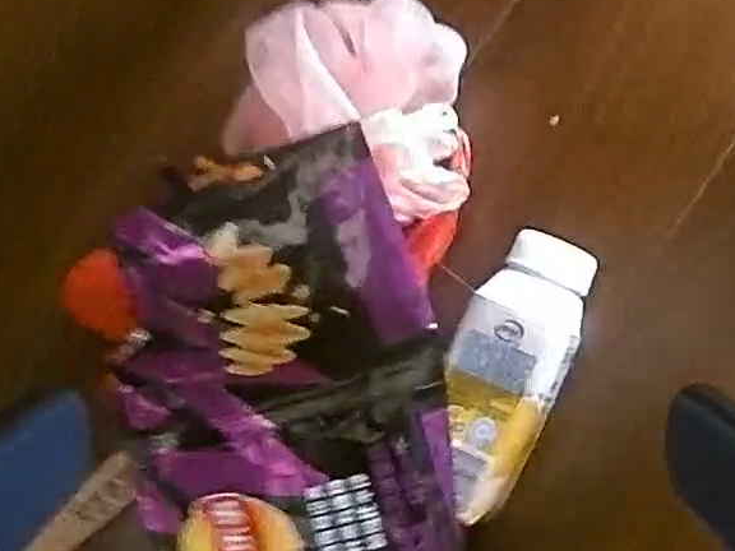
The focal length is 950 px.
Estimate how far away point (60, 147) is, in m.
0.582
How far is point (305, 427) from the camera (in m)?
0.393
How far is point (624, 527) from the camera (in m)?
0.415
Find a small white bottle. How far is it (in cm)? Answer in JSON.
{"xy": [518, 334], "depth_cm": 41.2}
